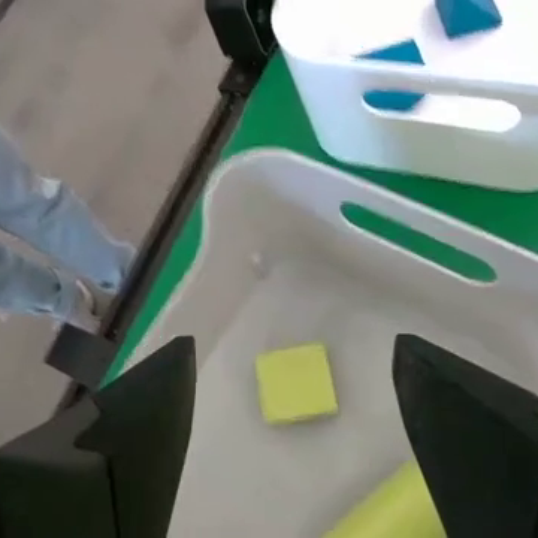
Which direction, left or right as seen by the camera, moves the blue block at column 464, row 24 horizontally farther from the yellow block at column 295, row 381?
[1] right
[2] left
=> 1
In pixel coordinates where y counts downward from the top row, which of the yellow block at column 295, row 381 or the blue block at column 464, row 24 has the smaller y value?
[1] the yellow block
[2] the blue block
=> 2
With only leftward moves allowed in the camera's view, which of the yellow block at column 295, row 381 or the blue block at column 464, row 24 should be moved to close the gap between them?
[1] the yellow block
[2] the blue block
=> 2
